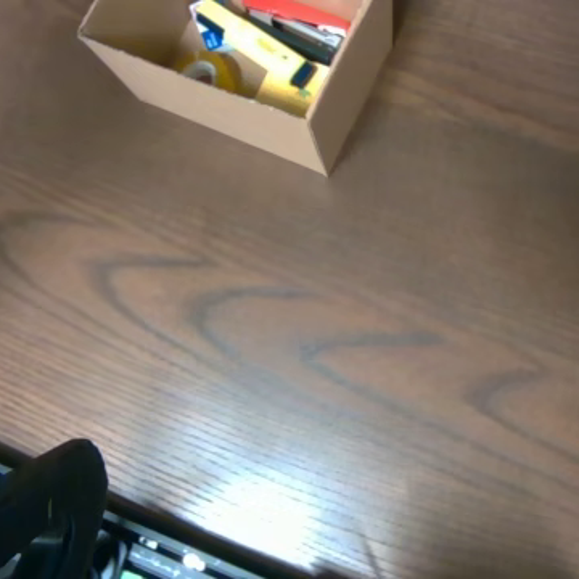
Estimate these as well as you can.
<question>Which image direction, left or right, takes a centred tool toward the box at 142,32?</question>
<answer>left</answer>
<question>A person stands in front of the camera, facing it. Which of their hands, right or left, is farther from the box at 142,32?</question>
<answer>left</answer>
